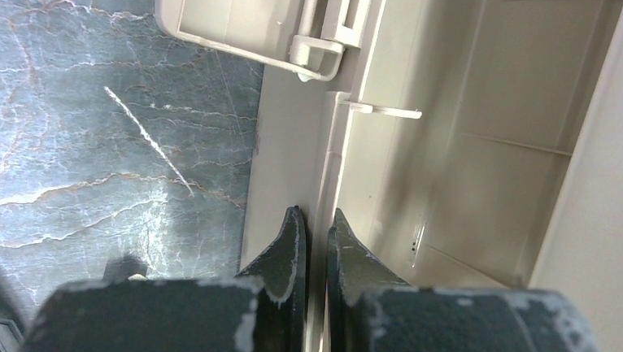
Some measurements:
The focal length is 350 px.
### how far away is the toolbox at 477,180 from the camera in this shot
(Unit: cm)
21 cm

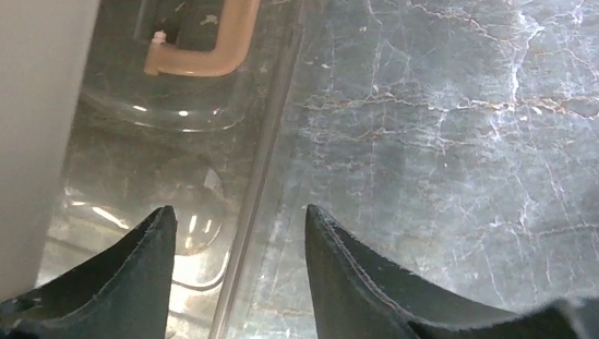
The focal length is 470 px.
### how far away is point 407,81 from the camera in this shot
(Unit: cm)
26 cm

